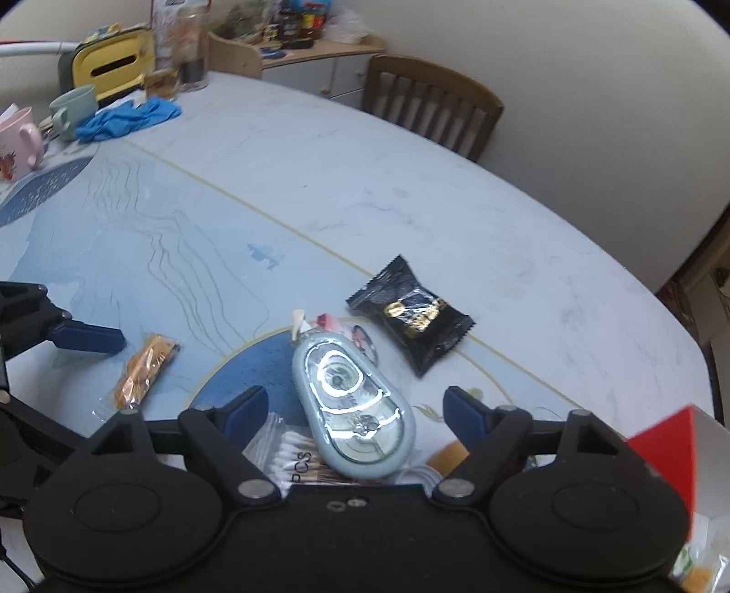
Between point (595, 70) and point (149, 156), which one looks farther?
point (595, 70)

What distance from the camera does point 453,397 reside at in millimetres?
128

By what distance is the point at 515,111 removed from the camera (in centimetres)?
87.2

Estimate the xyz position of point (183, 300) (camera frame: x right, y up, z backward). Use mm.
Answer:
(-134, 9, -235)

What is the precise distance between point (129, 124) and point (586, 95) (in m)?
1.161

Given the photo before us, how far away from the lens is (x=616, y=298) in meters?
0.352

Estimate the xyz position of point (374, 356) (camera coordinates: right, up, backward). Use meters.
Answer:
(0.011, -0.031, -0.235)

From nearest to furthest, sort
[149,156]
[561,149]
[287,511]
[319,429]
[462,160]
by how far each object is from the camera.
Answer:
1. [287,511]
2. [319,429]
3. [149,156]
4. [462,160]
5. [561,149]

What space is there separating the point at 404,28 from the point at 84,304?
1196 millimetres

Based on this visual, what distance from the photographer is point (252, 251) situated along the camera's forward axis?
27.8 centimetres

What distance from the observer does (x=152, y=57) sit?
430 millimetres

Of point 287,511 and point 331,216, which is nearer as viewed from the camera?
point 287,511

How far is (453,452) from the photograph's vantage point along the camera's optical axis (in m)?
0.173

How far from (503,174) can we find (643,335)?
88.9cm

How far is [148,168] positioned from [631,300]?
0.655 metres

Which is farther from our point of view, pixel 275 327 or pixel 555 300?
pixel 555 300

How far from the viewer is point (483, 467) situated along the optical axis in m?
0.064

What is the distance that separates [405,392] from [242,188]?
261 millimetres

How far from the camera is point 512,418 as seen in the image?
0.087m

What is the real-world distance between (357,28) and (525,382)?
3.825 ft

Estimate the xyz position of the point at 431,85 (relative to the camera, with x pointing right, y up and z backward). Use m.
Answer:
(0.233, 0.723, -0.896)

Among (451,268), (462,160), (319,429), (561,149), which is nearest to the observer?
(319,429)

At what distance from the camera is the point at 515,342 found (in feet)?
0.894
